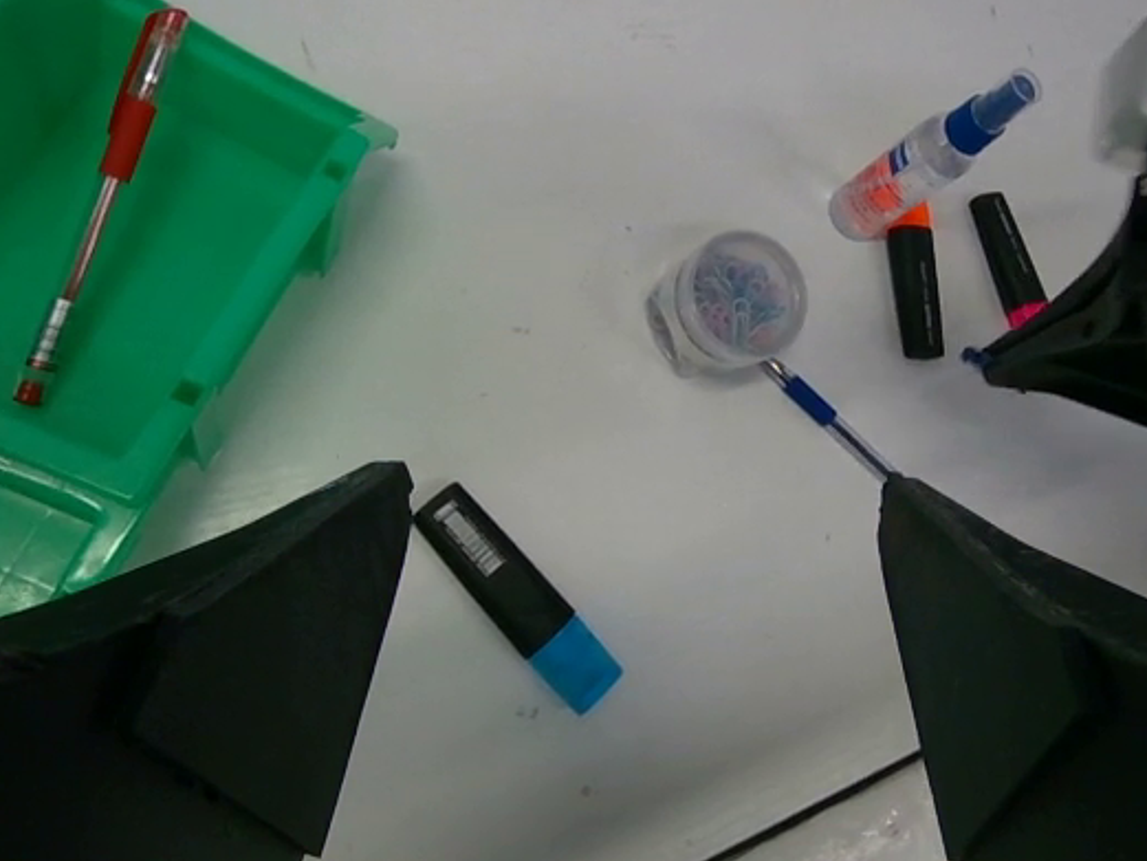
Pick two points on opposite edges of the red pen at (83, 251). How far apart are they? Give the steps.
True size ≈ 14.6 cm
Edge pixels: (29, 404), (170, 10)
Size in pixels = √((170 − 29)² + (404 − 10)²) = 418 px
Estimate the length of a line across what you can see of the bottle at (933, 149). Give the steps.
True size ≈ 3.0 cm
Edge pixels: (916, 127), (955, 177)
Size in pixels = √((955 − 916)² + (177 − 127)²) = 63 px
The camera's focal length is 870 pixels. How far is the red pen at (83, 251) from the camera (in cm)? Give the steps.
Distance from the camera = focal length × true size ÷ size in pixels = 870 × 14.6 ÷ 418 = 30.4 cm
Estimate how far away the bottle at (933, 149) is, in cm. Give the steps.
Distance from the camera = focal length × true size ÷ size in pixels = 870 × 3.0 ÷ 63 = 41.4 cm
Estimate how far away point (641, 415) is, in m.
0.397
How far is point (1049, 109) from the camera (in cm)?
56.9
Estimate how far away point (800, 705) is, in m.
0.393
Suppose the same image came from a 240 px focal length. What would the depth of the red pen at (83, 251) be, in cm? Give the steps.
Distance from the camera = focal length × true size ÷ size in pixels = 240 × 14.6 ÷ 418 = 8.4 cm
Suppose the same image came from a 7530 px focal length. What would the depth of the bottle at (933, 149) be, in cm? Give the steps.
Distance from the camera = focal length × true size ÷ size in pixels = 7530 × 3.0 ÷ 63 = 358.6 cm
